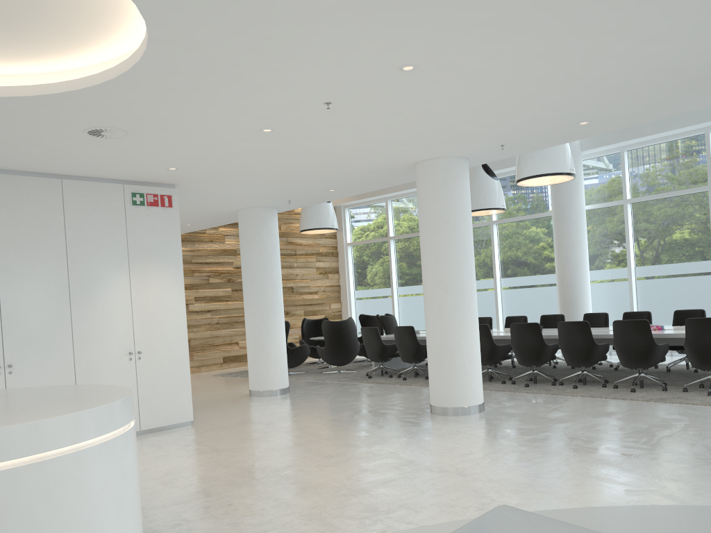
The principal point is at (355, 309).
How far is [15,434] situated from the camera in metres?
2.69

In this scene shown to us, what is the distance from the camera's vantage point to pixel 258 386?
1006 centimetres

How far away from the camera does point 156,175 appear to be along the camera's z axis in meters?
7.32

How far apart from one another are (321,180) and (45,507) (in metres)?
6.16

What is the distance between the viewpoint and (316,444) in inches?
250

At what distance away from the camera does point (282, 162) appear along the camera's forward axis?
7.11 meters

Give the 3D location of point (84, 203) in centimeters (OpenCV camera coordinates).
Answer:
(-313, -122, 712)

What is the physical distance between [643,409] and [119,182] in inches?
264

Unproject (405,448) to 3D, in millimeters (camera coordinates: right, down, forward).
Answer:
(483, 1341, 5913)

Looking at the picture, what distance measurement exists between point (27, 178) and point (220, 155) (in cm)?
215

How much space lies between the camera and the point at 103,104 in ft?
15.7

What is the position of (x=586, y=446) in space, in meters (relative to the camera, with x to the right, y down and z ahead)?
(2.08, 1.24, 5.55)

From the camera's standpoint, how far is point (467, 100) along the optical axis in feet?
17.3

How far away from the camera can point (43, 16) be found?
3784 millimetres

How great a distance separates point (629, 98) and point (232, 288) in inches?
457

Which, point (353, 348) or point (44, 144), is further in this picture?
point (353, 348)

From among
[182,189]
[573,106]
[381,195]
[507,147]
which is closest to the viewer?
[573,106]

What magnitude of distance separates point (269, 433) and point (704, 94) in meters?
5.55

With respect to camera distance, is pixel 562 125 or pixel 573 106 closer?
pixel 573 106

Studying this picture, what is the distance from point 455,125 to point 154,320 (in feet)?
14.1

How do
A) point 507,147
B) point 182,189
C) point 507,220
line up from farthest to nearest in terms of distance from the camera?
point 507,220
point 182,189
point 507,147

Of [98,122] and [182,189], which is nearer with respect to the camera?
[98,122]

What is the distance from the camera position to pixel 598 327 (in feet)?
36.2
